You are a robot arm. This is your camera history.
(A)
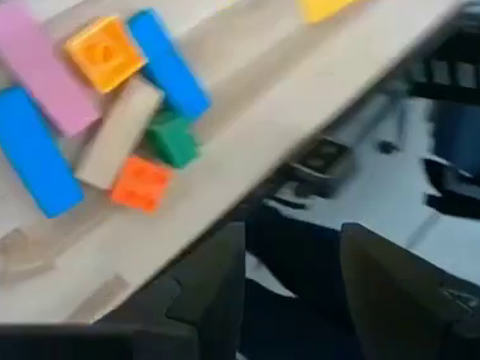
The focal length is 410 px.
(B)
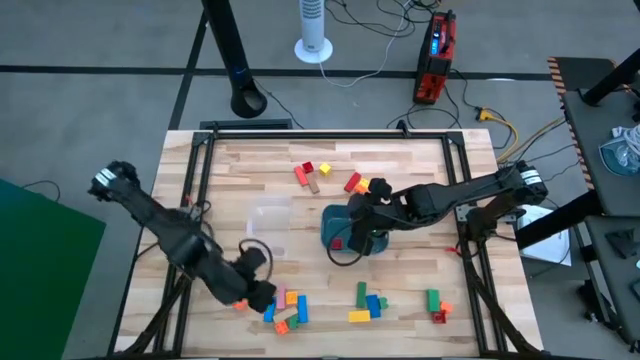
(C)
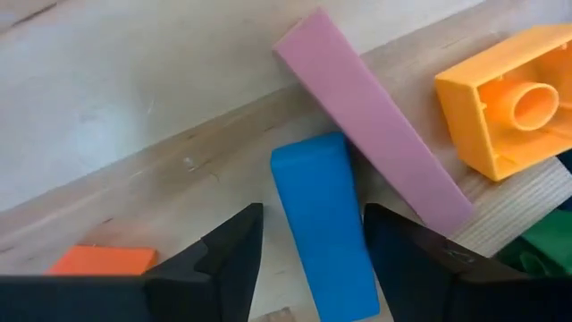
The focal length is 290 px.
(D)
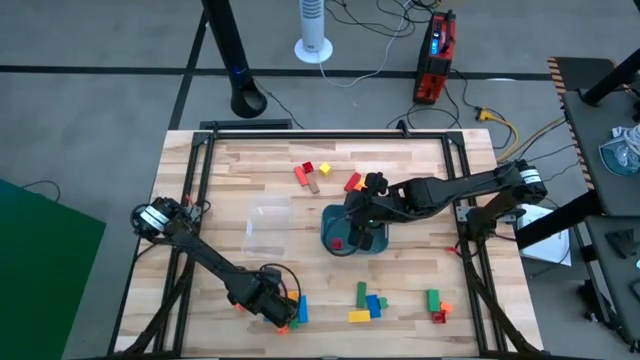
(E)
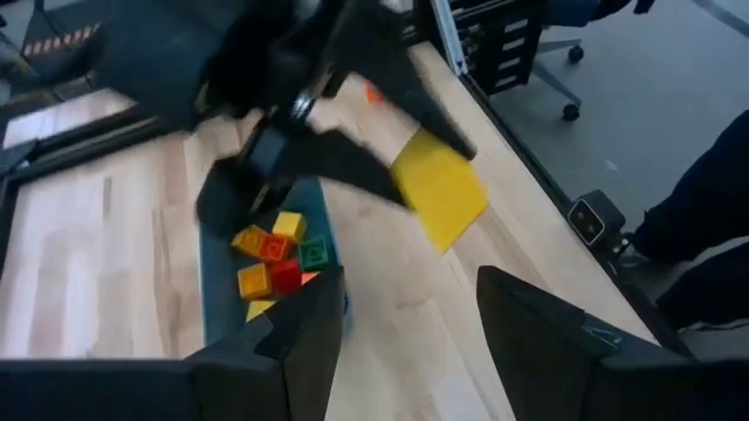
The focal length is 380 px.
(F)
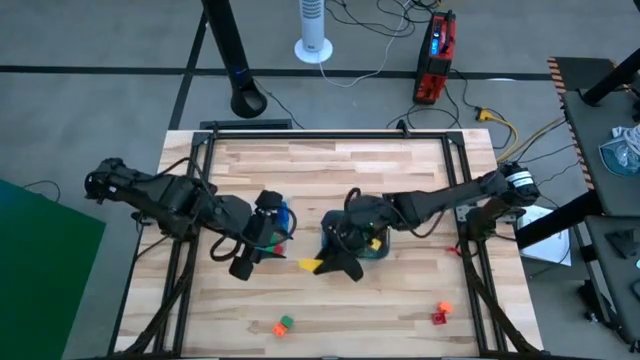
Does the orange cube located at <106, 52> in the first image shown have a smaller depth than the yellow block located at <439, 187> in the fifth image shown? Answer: No.
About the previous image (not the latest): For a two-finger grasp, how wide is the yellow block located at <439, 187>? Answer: Around 3.2 cm.
